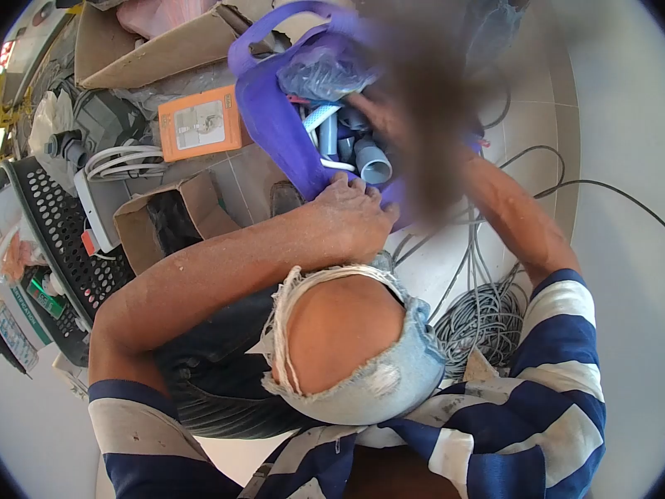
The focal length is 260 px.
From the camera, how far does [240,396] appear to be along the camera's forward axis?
26.9 centimetres

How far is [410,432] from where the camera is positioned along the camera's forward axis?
154 mm

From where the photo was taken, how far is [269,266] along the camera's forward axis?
0.630 feet

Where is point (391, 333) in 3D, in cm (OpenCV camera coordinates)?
(3.3, 4.8, 13.8)

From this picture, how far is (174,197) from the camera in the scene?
45.0 centimetres

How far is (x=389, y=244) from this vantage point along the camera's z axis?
575 millimetres

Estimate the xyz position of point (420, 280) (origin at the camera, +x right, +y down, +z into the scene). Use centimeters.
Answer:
(23.1, 8.0, 63.9)

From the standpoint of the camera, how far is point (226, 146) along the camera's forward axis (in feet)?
1.216

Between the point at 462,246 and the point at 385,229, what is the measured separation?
412 mm

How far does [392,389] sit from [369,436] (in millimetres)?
95

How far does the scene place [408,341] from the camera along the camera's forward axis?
0.468 ft

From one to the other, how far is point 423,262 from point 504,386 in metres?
0.452

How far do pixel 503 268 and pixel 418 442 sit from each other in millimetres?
657

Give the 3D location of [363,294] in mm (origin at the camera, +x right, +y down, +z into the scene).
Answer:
(19, 28, 154)

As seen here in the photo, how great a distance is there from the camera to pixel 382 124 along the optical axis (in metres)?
0.310

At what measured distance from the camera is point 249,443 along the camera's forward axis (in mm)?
270

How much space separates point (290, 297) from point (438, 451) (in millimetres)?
166
